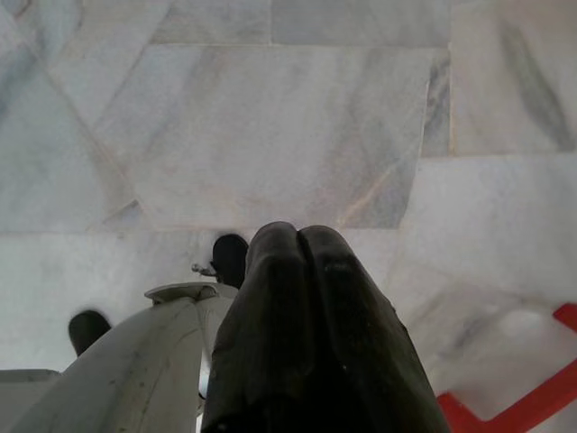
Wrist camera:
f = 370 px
distance from camera to the spot at pixel <460, 33> = 641 millimeters.
the spot at pixel <302, 47> distance from lens = 635 millimeters.
lens-to-spot at pixel <414, 73> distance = 640 millimeters.
the spot at pixel <567, 342> camera distance = 646 millimeters.
the spot at pixel <127, 192> observed depth = 632 millimeters.
the spot at pixel <18, 308> range from camera = 629 millimeters.
3D dist the spot at pixel <302, 47> to the spot at pixel <460, 33> = 283 millimeters.
